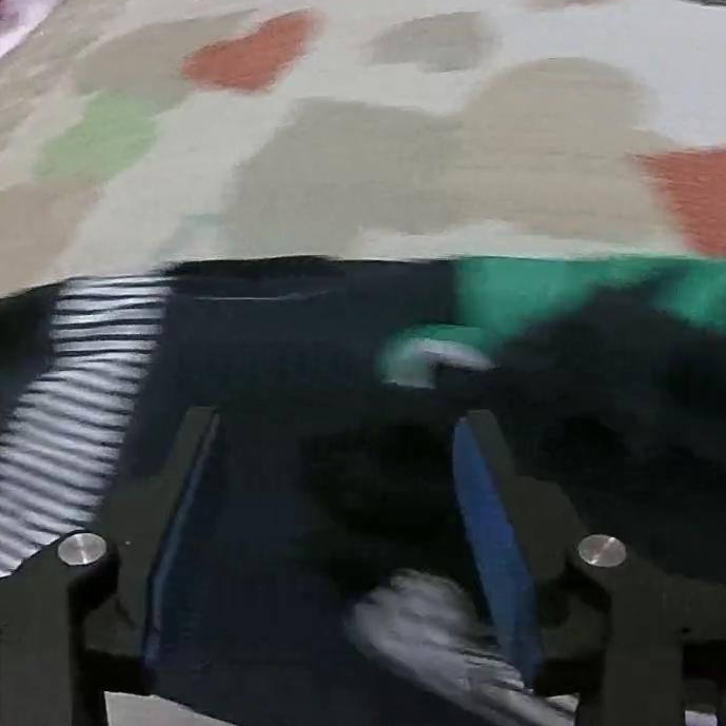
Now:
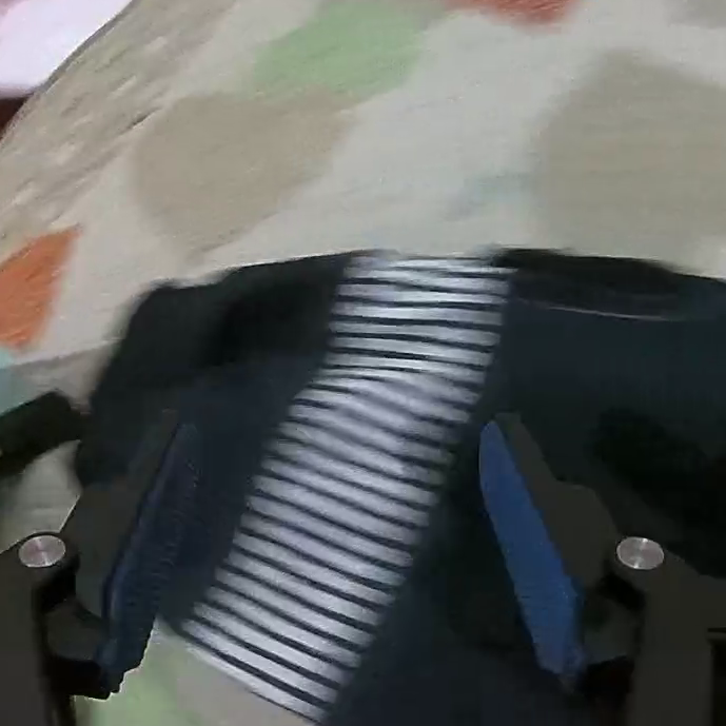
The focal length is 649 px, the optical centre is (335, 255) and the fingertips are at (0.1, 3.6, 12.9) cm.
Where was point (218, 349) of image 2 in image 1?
out of view
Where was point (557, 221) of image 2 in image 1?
[243, 241]
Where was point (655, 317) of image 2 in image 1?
[301, 295]
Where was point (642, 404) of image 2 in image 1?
[295, 363]
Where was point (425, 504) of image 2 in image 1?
[112, 458]
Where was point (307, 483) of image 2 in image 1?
[27, 448]
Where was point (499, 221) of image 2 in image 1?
[199, 249]
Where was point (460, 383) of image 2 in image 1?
[136, 364]
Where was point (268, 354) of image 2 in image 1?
[9, 363]
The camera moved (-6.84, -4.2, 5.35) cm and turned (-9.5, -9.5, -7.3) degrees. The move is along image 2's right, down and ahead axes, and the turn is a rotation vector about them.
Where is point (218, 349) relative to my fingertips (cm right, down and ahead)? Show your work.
In image 1: out of view, so can't triangulate
Depth by eye ≈ 20.0 cm
Right of the camera = (x - centre x) * depth / focal length = (218 - 335) * 20.0 / 649 = -3.6 cm
Down from the camera = (y - centre y) * depth / focal length = (349 - 255) * 20.0 / 649 = 2.9 cm
From the fingertips = (right, down, depth) - fingertips = (-3.6, 2.9, 20.0) - (0.1, 3.6, 12.9) = (-3.7, -0.7, 7.1) cm
Between the fingers? no
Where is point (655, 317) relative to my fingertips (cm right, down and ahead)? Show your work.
In image 1: (301, 295)
Lens distortion: too large to triangulate
Depth by eye ≈ 16.7 cm
Right of the camera ≈ 9.1 cm
Down from the camera ≈ 1.8 cm
From the fingertips = (right, down, depth) - fingertips = (9.1, 1.8, 16.7) - (0.1, 3.6, 12.9) = (9.0, -1.8, 3.8) cm
Between the fingers? no
